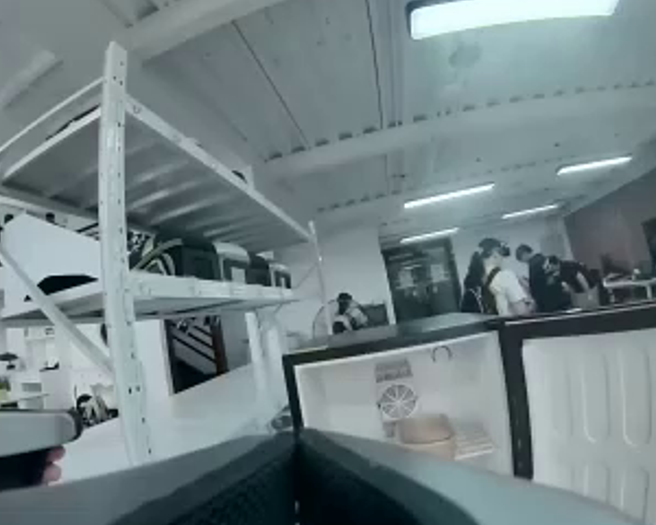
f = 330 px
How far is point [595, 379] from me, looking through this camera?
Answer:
15.6 in.
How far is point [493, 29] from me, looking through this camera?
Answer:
74.5 in.
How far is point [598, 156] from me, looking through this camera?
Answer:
160.0 in.
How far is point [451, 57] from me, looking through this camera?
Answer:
64.0 in.
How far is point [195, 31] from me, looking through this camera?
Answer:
52.6 in.
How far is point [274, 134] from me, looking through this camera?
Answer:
111.5 in.
